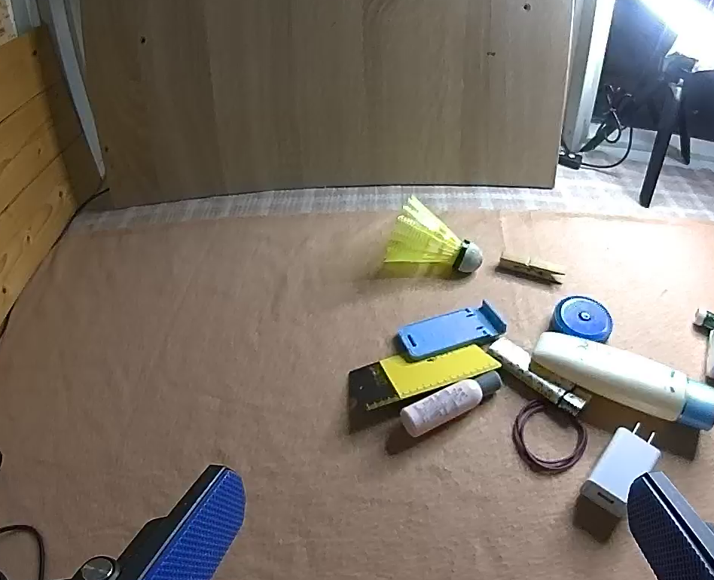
what depth is the point at <330, 315> at
I need it in inches. 14.9
Tell me the distance from the viewpoint to the point at <534, 95>. I need it in inches. 17.3
I'm trying to figure out if the cluttered mat at <360, 574> or the point at <250, 465> is closer to the camera. Which? cluttered mat at <360, 574>
Tell me how far into the scene the point at <236, 383> sits, measured from the camera. I need it in inches. 13.4
Any idea how far the point at <236, 383> is from the cluttered mat at <360, 574>? I need it in inches. 6.7
